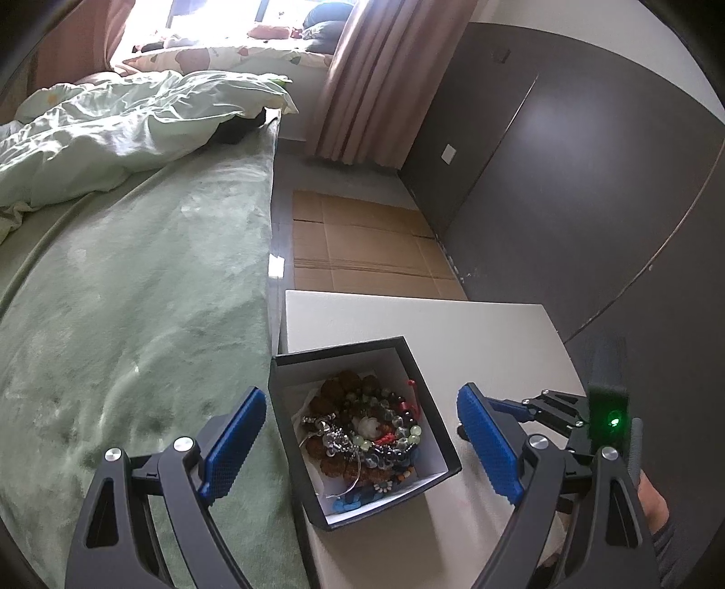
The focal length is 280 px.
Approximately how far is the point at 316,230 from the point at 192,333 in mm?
921

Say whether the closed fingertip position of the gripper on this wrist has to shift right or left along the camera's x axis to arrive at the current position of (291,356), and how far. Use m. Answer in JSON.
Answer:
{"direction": "left", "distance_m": 0.047}

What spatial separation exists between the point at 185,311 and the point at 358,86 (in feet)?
4.601

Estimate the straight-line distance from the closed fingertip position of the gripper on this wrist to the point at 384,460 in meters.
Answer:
0.083

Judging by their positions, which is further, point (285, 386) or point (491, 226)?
point (491, 226)

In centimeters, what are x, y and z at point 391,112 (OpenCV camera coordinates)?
(15.9, -109.0, 124.6)

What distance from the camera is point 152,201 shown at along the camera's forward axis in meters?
0.299

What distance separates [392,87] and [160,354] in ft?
4.978

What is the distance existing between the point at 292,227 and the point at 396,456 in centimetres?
101.8

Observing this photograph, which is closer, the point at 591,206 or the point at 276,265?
the point at 591,206

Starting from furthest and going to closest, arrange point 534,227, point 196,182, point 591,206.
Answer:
point 534,227, point 591,206, point 196,182

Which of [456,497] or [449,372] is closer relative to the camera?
[456,497]

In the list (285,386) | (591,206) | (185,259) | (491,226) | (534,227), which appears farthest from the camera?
(491,226)

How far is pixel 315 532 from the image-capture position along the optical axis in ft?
0.509

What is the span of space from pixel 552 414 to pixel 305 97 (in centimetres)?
165.0

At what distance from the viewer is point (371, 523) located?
0.564 feet

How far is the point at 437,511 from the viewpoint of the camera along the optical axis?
0.191 meters

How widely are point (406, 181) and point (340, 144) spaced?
47.1 cm

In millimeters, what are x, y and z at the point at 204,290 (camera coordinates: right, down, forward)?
(-163, -21, 252)

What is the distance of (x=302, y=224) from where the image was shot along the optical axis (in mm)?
1072

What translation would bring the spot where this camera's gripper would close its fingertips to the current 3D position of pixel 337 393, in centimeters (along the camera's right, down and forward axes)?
(-2.0, 3.2, 8.4)

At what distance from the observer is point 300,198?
3.882 feet

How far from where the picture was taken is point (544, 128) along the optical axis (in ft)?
2.175

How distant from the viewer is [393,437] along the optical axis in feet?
0.621

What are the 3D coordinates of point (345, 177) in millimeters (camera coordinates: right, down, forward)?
(-94, -740, 1433)

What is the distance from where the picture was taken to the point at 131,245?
0.808 feet

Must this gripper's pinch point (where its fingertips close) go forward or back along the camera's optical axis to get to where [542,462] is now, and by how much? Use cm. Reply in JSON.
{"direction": "back", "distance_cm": 7.2}
